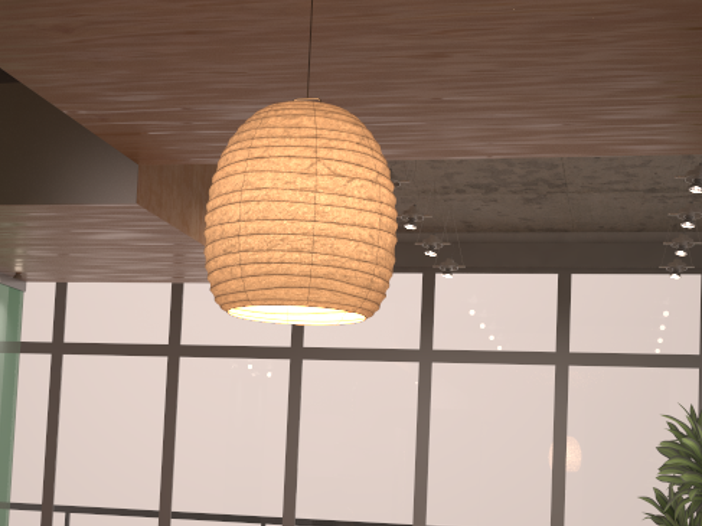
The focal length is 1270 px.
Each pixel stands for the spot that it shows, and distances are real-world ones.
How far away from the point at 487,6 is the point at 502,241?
241 inches

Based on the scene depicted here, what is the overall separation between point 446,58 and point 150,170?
2.07m

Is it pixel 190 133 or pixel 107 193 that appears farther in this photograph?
pixel 107 193

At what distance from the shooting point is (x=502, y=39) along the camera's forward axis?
4.01m

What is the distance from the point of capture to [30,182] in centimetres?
580

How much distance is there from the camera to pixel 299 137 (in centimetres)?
260

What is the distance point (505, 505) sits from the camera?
9.42m

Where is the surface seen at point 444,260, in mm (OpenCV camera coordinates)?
(711, -15, 9810)

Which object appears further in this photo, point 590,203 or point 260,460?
point 260,460

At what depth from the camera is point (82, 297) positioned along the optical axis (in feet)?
34.2

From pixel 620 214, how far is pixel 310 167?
22.1 ft

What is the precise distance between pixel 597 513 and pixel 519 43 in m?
5.94

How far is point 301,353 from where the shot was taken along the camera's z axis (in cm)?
994

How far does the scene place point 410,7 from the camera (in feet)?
12.4

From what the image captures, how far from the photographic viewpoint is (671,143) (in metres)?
5.07

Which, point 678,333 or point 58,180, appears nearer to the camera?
point 58,180

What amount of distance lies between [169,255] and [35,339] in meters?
3.93

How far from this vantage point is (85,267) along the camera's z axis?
742cm

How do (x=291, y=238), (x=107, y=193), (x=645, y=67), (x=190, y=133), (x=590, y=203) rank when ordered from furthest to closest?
1. (x=590, y=203)
2. (x=107, y=193)
3. (x=190, y=133)
4. (x=645, y=67)
5. (x=291, y=238)

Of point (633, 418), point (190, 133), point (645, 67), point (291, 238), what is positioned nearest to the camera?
point (291, 238)

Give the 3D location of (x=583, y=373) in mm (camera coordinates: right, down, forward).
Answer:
(1713, 827, 9483)

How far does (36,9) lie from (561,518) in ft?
21.4

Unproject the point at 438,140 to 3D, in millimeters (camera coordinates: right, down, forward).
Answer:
(346, -481, 5142)
